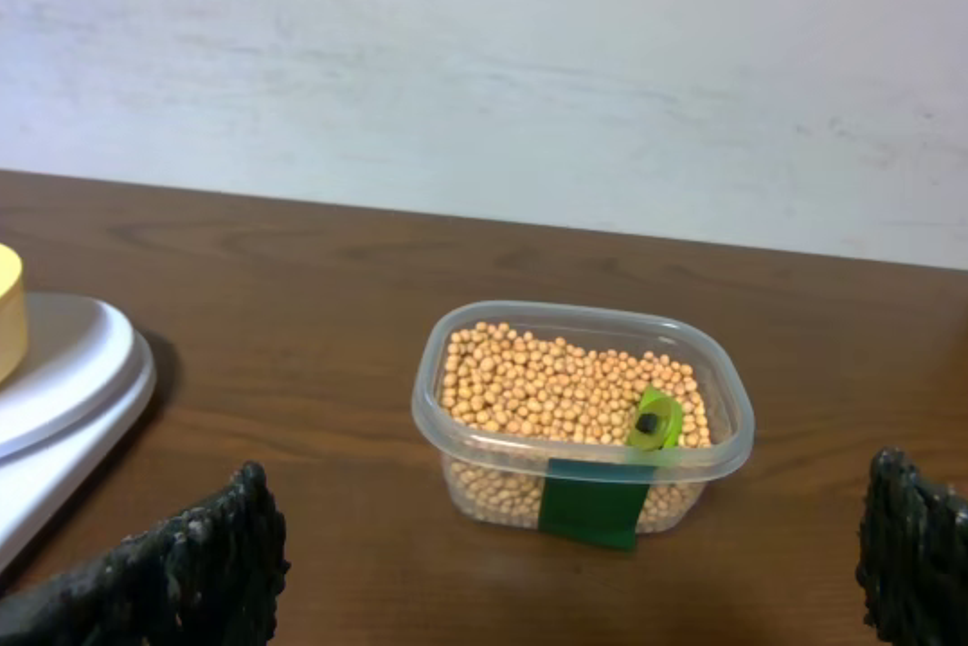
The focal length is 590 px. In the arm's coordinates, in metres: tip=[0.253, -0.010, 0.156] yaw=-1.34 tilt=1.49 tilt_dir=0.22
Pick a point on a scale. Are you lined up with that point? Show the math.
Scale: pixel (69, 402)
Going straight down, the gripper lands: below the image
Offset right in the image ≈ -0.223 m
Offset up in the image ≈ 0.152 m
Image right, in the arm's axes = (cos(yaw), sin(yaw)) = (cos(-1.34), sin(-1.34)) = (0.229, -0.973)
Image up, in the arm's axes = (-sin(yaw), cos(yaw)) = (0.973, 0.229)
Move = offset right × image right + offset up × image up = -0.223 × (0.229, -0.973) + 0.152 × (0.973, 0.229) = (0.097, 0.252) m
Target = tip + move = (0.253, -0.010) + (0.097, 0.252) = (0.350, 0.242) m
Distance to move = √(0.097² + 0.252²) = 0.270 m
Lined up (within 0.02 m)? 0.270 ≥ 0.02, so no
